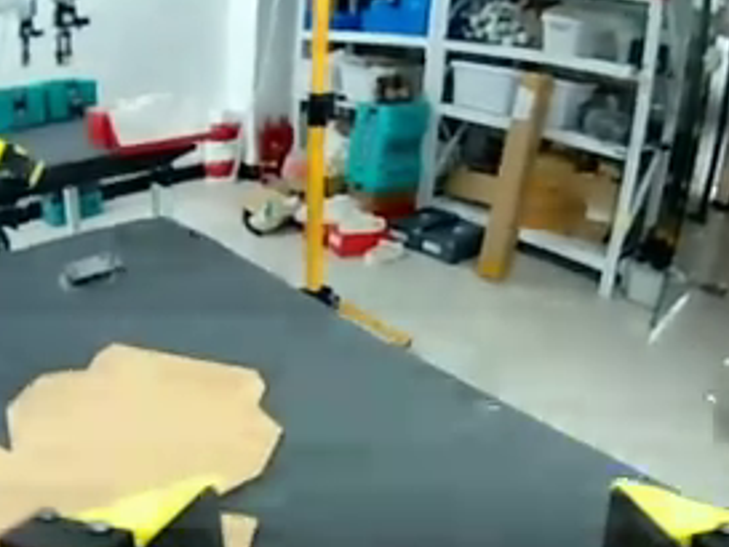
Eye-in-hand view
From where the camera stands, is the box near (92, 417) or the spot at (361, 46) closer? The box near (92, 417).
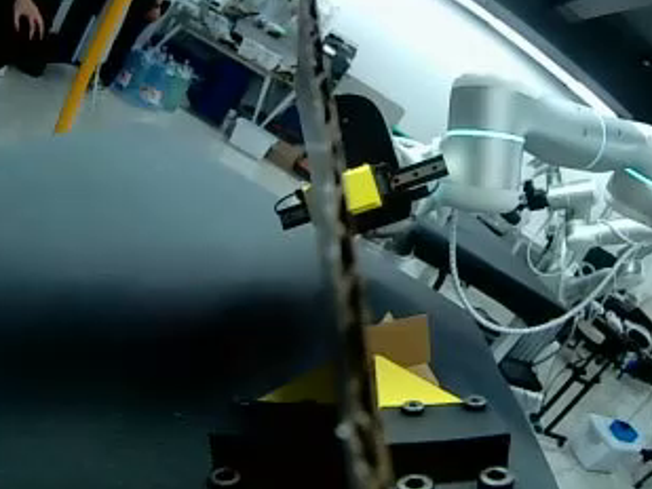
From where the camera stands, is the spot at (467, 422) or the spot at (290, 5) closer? The spot at (467, 422).
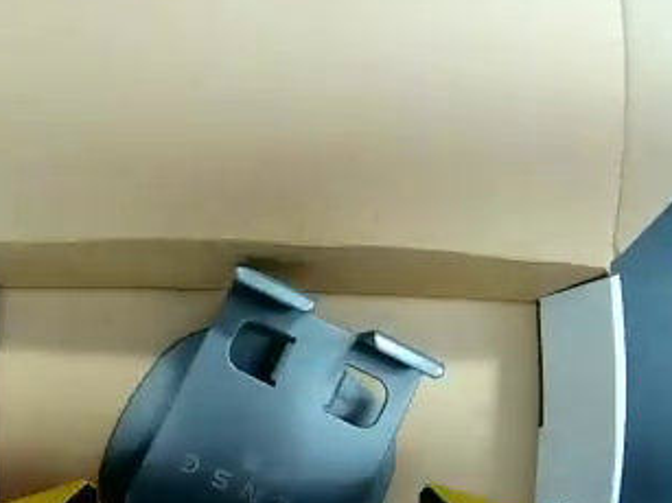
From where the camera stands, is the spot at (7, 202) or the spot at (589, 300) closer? The spot at (7, 202).
